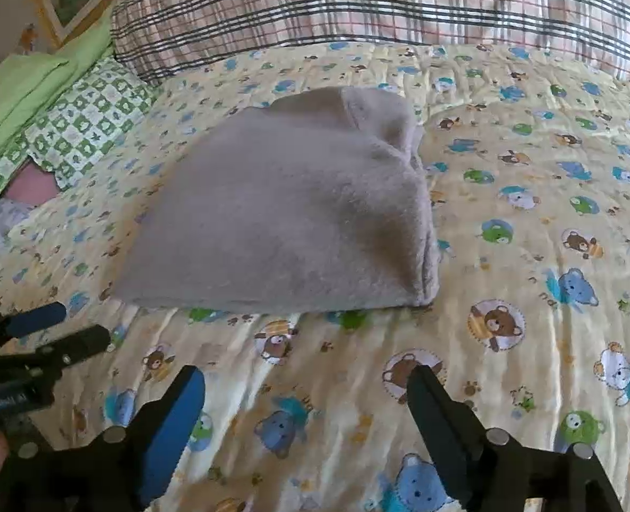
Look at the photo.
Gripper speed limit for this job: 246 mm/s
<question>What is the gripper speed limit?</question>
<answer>246 mm/s</answer>
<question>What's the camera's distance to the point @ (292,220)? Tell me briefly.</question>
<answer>Looks like 8.2 inches.</answer>
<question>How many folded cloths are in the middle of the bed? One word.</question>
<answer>One</answer>
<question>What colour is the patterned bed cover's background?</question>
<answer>Cream or pale yellow</answer>
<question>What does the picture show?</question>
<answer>A folded fuzzy grey cloth lies on a bed with a cartoon-animal patterned cover, with black gripper fingers at the lower edge.</answer>
